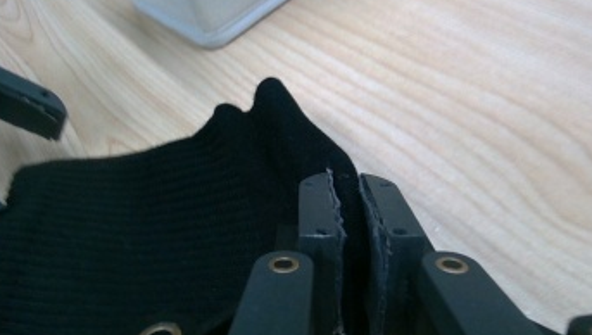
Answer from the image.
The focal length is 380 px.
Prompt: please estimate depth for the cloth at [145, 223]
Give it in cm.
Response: 12.8 cm.

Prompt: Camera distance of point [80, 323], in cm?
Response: 9.9 cm.

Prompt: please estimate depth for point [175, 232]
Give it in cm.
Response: 12.2 cm.

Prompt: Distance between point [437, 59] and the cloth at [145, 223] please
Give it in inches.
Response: 5.7 in.

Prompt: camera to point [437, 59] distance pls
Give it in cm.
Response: 17.7 cm.

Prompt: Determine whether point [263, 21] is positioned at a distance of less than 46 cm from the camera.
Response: Yes.

